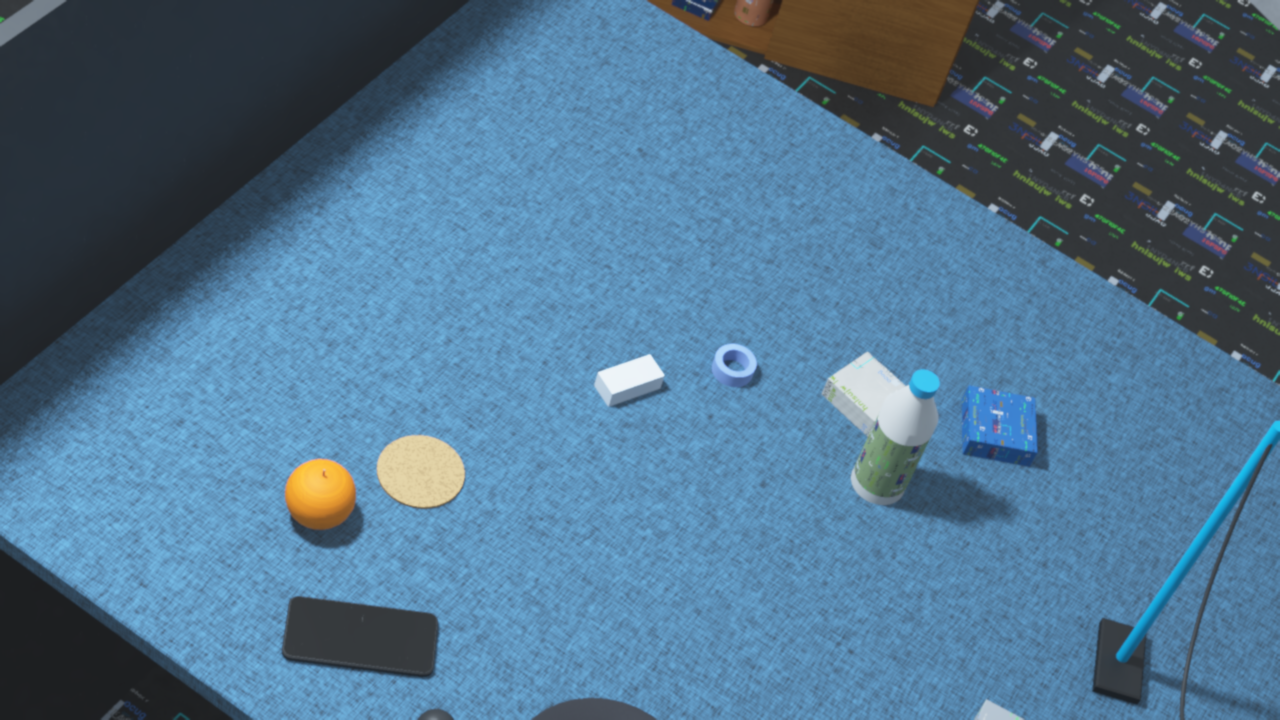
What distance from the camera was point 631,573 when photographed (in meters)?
2.413

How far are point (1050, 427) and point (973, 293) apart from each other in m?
0.208

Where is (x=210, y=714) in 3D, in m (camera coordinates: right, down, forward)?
(-0.617, 0.510, 3.266)

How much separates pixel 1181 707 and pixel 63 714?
63.03 inches

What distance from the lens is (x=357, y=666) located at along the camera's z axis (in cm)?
227.1

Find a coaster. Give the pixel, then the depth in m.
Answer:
[420,472], 2.436 m

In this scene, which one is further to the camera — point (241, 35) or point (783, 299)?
point (783, 299)

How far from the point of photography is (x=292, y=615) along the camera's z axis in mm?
2291

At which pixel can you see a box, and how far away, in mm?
(861, 390), 2593 mm

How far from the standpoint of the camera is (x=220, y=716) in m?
3.267

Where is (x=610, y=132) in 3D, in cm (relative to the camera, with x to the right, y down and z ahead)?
(-3.7, -28.2, 281.8)

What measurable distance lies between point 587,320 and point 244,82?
0.471 m

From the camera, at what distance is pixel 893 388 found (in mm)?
2605

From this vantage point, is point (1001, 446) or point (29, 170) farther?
point (1001, 446)

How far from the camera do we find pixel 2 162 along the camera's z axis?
2157mm

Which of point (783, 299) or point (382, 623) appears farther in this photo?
point (783, 299)

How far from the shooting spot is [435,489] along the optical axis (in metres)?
2.426

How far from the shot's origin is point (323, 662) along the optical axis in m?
2.267

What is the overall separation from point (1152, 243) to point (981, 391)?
5.696 ft
